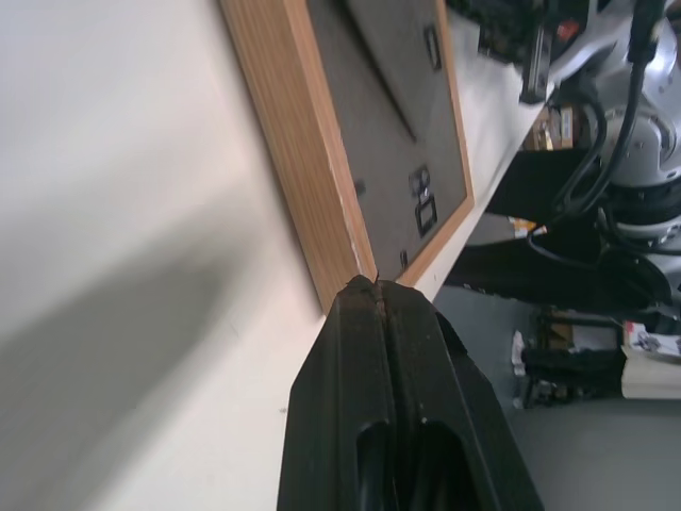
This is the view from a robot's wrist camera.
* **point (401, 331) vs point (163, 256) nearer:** Point (401, 331)
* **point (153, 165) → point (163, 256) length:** 2.4 cm
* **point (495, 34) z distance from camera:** 25.9 cm
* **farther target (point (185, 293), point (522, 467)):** Point (185, 293)
